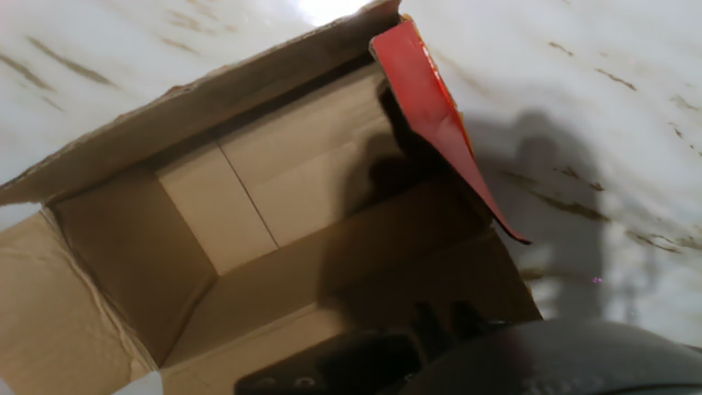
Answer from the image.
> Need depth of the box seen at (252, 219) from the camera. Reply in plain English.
I'd say 41.7 cm.
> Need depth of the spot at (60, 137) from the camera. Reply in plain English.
I'd say 40.3 cm.
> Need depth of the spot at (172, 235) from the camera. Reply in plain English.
I'd say 38.9 cm.
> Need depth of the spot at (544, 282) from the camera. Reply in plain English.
I'd say 44.3 cm.
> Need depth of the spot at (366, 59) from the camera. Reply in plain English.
I'd say 38.4 cm.
